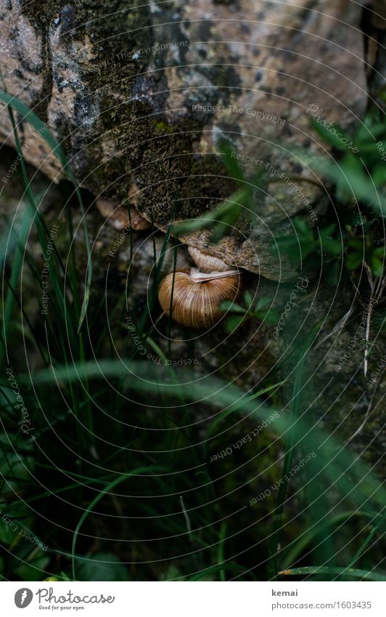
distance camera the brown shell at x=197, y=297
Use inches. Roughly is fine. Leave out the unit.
13
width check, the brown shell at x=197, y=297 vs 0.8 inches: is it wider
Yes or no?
Yes
